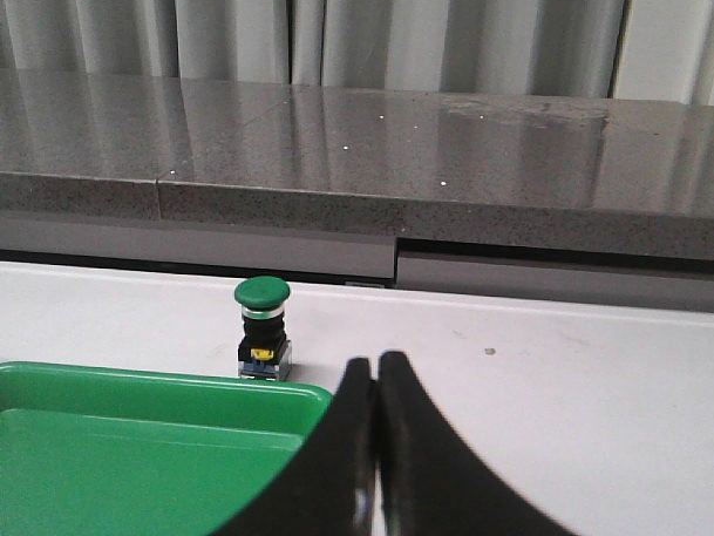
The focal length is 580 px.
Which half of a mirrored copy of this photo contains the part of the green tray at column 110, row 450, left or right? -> right
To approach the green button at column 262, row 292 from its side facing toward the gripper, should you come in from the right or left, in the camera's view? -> right
